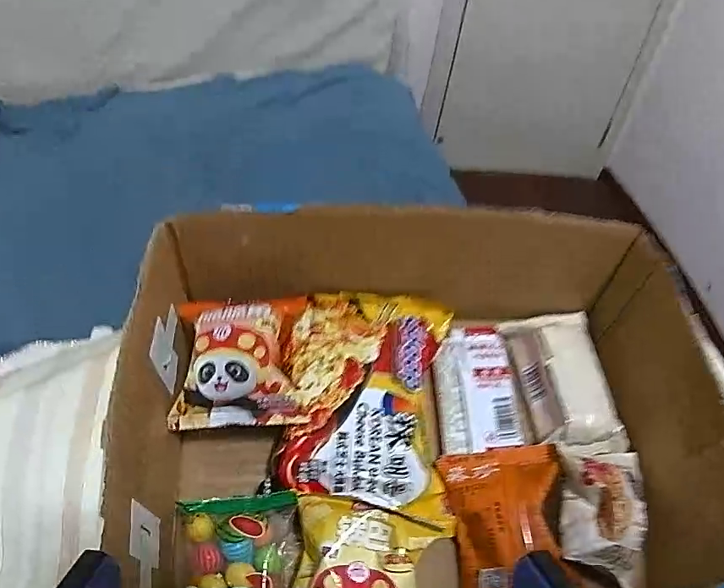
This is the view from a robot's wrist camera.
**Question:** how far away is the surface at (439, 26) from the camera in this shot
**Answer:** 147.0 cm

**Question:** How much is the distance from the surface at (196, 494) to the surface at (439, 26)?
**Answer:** 157.0 cm

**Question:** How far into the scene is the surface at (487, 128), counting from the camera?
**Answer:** 181.6 cm

